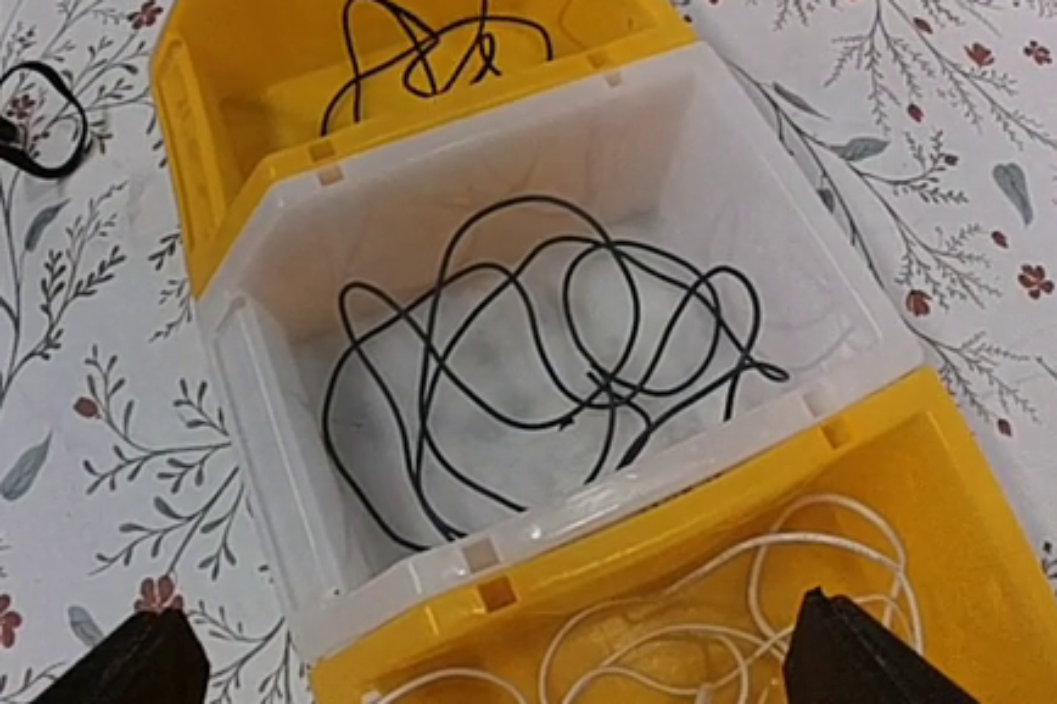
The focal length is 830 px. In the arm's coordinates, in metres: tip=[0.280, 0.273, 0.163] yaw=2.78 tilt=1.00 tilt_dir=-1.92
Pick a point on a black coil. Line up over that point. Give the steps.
Black coil: at (524, 347)
Spot straight below the gripper: (499, 682)
Offset right in the image ≈ 0.011 m
Offset up in the image ≈ 0.111 m
Image right, in the arm's axes = (cos(yaw), sin(yaw)) = (cos(2.78), sin(2.78)) = (-0.935, 0.354)
Image up, in the arm's axes = (-sin(yaw), cos(yaw)) = (-0.354, -0.935)
Move = offset right × image right + offset up × image up = 0.011 × (-0.935, 0.354) + 0.111 × (-0.354, -0.935) = (-0.050, -0.100) m
Target = tip + move = (0.280, 0.273) + (-0.050, -0.100) = (0.230, 0.173) m
Distance to move = √((-0.050)² + (-0.100)²) = 0.112 m
Lined up already (within 0.02 m)? 0.112 ≥ 0.02, so no
